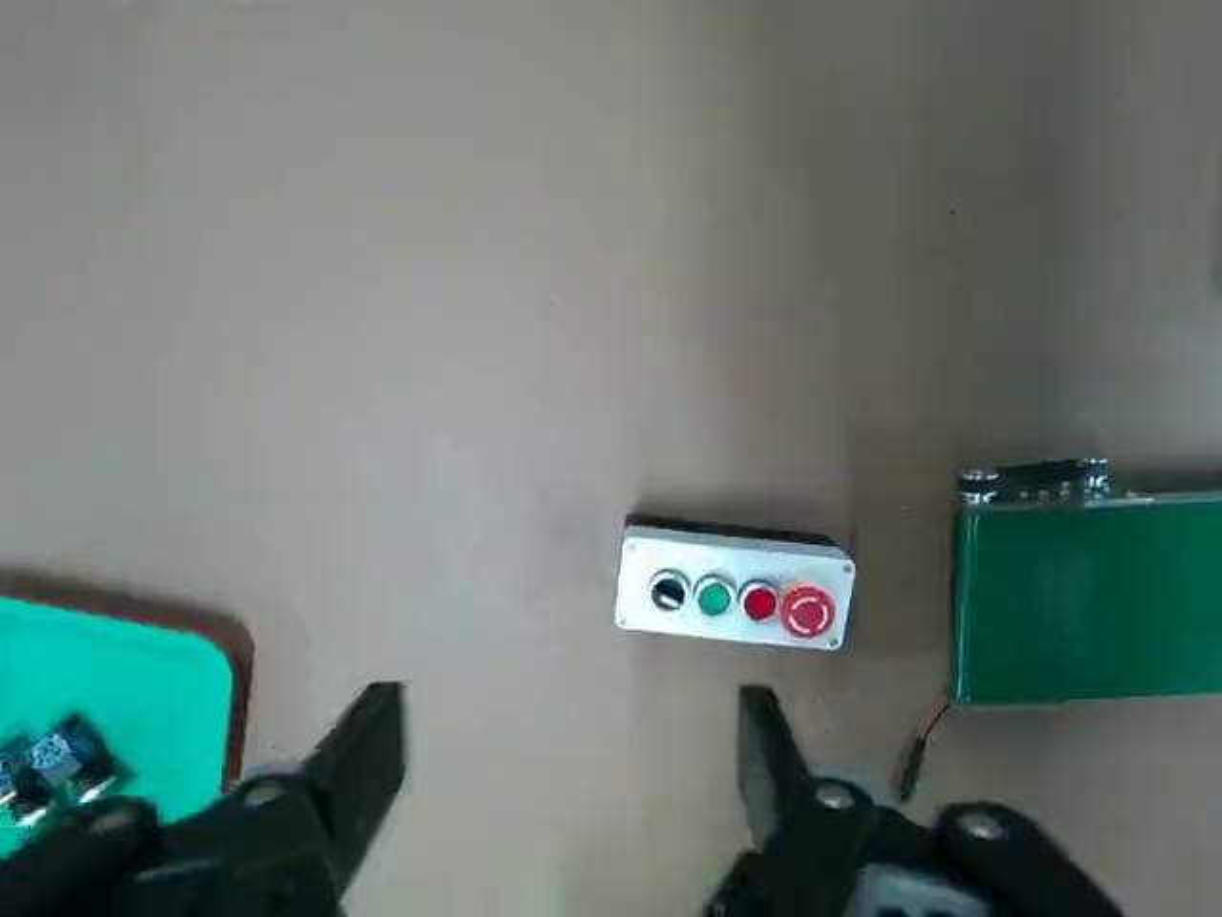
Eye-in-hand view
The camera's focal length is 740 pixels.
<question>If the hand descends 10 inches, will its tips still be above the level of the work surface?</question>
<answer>yes</answer>
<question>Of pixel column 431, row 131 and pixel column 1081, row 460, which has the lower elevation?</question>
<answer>pixel column 431, row 131</answer>
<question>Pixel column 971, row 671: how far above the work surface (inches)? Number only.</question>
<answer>2.4</answer>
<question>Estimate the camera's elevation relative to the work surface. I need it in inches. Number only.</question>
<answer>22.9</answer>
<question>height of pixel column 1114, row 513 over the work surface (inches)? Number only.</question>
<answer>2.4</answer>
